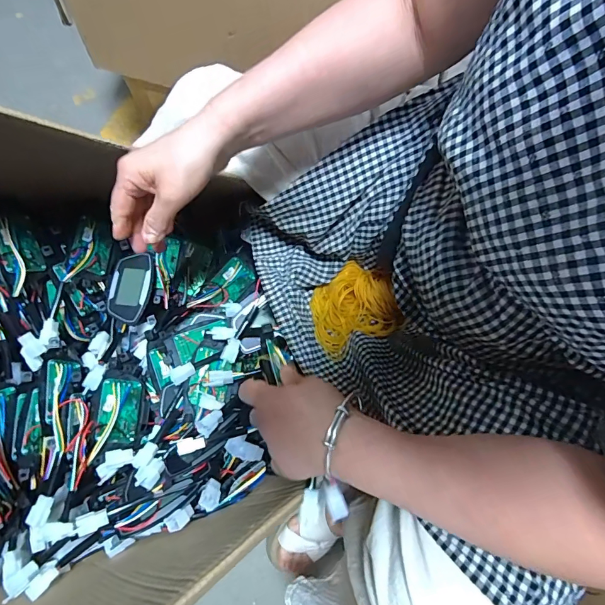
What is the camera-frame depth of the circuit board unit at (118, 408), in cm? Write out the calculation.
Edge pixels: (121, 378), (115, 446)
True span parallel to the image plane ~ 8.6 cm
Span in pixels = sqrt((121 - 115)**2 + (446 - 378)**2) = 68 px
Focal length ~ 400 px
Depth = focal length * true span / span in pixels = 400 * 8.6 / 68 = 50.6 cm
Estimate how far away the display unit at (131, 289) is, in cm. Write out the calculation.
Edge pixels: (147, 252), (123, 323)
True span parallel to the image plane ~ 10.4 cm
Span in pixels = sqrt((147 - 123)**2 + (323 - 252)**2) = 75 px
Depth = focal length * true span / span in pixels = 400 * 10.4 / 75 = 55.5 cm
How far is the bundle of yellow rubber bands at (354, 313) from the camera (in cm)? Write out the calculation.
Edge pixels: (313, 324), (392, 286)
True span parallel to the image plane ~ 11.7 cm
Span in pixels = sqrt((392 - 313)**2 + (324 - 286)**2) = 88 px
Depth = focal length * true span / span in pixels = 400 * 11.7 / 88 = 53.2 cm
